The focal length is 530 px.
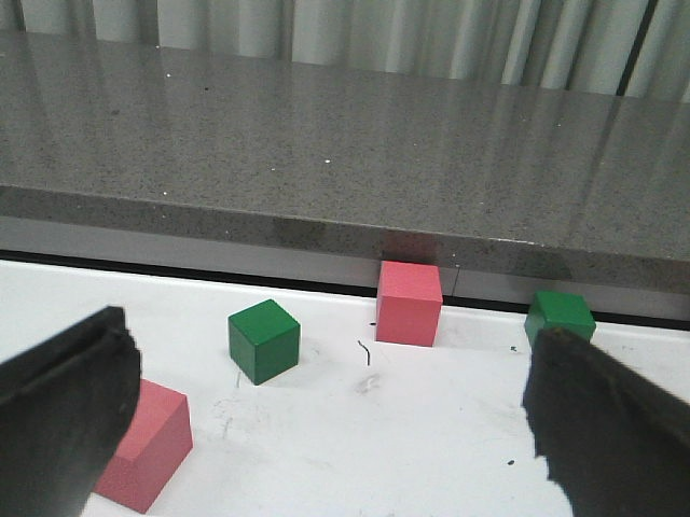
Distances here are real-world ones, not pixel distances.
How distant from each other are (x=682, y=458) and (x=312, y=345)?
47.8 cm

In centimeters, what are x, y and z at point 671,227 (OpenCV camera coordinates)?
(36.7, -0.8, 60.1)

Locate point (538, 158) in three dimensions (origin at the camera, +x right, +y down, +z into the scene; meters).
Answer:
(0.271, -0.106, 0.746)

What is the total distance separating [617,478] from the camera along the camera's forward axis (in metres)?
0.076

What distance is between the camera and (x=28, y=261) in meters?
0.611

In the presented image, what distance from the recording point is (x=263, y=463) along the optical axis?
1.360 feet

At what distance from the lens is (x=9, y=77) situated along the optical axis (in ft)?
2.818

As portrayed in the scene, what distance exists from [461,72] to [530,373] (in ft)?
3.544

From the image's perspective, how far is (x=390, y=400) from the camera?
478mm

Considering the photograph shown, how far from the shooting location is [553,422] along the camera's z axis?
9.1cm

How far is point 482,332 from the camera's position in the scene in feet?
1.858

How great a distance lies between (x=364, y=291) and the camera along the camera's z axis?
1.998 ft

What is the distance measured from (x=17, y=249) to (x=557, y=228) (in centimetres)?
60.8

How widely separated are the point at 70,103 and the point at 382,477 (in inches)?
26.72

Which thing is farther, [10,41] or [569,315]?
[10,41]

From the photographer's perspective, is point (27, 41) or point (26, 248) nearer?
point (26, 248)

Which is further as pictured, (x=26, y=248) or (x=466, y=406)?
(x=26, y=248)

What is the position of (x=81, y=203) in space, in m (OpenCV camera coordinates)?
(-0.280, -0.033, 0.564)

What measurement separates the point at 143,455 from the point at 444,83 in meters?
0.891

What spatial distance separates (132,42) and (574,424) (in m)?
1.205

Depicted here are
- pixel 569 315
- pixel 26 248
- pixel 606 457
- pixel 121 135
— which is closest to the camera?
pixel 606 457

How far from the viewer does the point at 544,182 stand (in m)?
0.680

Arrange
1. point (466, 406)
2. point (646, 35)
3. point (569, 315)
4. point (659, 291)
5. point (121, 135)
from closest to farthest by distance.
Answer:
1. point (466, 406)
2. point (569, 315)
3. point (659, 291)
4. point (121, 135)
5. point (646, 35)
